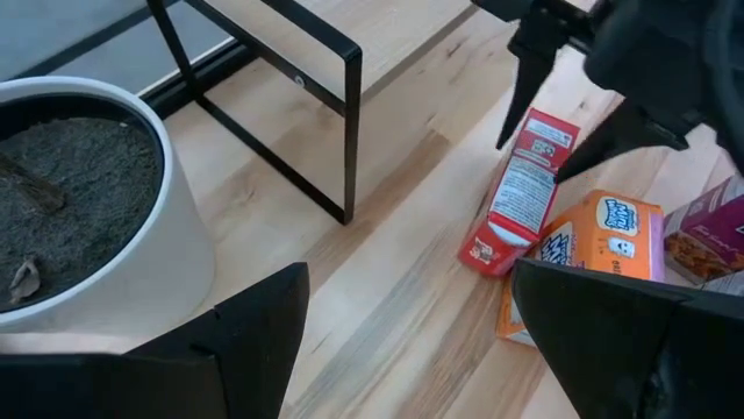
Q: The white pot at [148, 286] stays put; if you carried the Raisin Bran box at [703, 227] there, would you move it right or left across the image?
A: left
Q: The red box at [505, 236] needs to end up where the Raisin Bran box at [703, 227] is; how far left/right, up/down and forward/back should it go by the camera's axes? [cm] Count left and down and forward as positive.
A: [-16.2, -0.5, +2.7]
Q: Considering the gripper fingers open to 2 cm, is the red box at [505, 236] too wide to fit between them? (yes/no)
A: yes
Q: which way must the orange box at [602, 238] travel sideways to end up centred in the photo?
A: left
